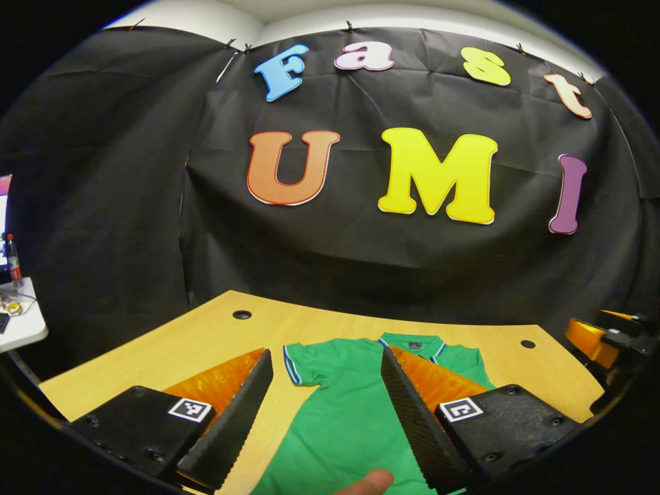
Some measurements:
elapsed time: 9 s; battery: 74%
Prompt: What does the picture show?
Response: A gripper with two jaws is over a green polo shirt on a wooden table, with colourful letters on a black backdrop behind it.

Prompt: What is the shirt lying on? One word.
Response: Table

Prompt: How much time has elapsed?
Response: 9 seconds

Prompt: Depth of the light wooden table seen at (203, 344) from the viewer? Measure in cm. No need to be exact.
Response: 38

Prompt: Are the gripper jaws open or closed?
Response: The gripper jaws are open.

